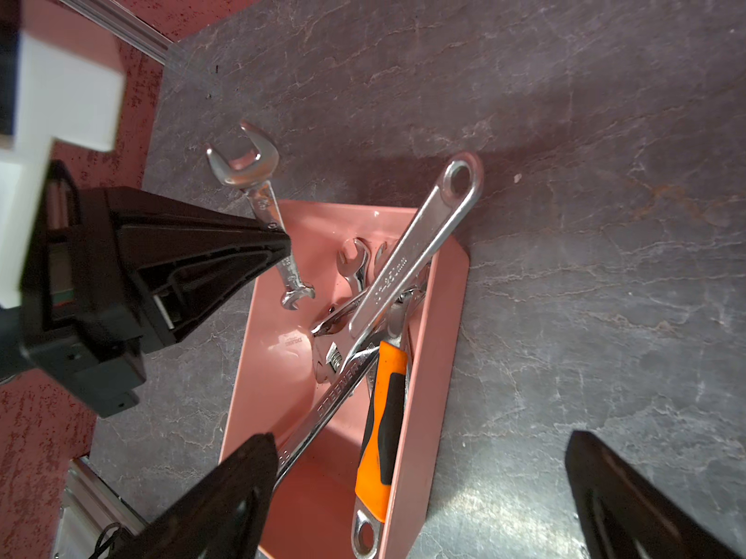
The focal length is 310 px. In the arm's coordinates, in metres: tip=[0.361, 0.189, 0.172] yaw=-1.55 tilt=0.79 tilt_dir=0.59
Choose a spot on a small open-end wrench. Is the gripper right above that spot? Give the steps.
Small open-end wrench: at (262, 194)
Going straight down, the gripper lands at: (521, 385)
Offset right in the image ≈ -0.115 m
Offset up in the image ≈ 0.107 m
Image right, in the arm's axes = (cos(yaw), sin(yaw)) = (cos(-1.55), sin(-1.55)) = (0.021, -1.000)
Image up, in the arm's axes = (-sin(yaw), cos(yaw)) = (1.000, 0.021)
Move = offset right * image right + offset up * image up = -0.115 * (0.021, -1.000) + 0.107 * (1.000, 0.021) = (0.105, 0.117) m
New position = tip + move = (0.361, 0.189) + (0.105, 0.117) = (0.466, 0.306) m
Length of the move = sqrt(0.105^2 + 0.117^2) = 0.157 m
Lined up (within 0.02 m)? 0.157 >= 0.02, so no
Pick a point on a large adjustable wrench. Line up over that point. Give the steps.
Large adjustable wrench: at (411, 257)
Going straight down, the gripper lands at: (521, 385)
Offset right in the image ≈ -0.046 m
Offset up in the image ≈ 0.077 m
Image right, in the arm's axes = (cos(yaw), sin(yaw)) = (cos(-1.55), sin(-1.55)) = (0.021, -1.000)
Image up, in the arm's axes = (-sin(yaw), cos(yaw)) = (1.000, 0.021)
Move = offset right * image right + offset up * image up = -0.046 * (0.021, -1.000) + 0.077 * (1.000, 0.021) = (0.076, 0.048) m
New position = tip + move = (0.361, 0.189) + (0.076, 0.048) = (0.437, 0.237) m
Length of the move = sqrt(0.076^2 + 0.048^2) = 0.090 m
Lined up before the move (within 0.02 m)? 0.090 >= 0.02, so no
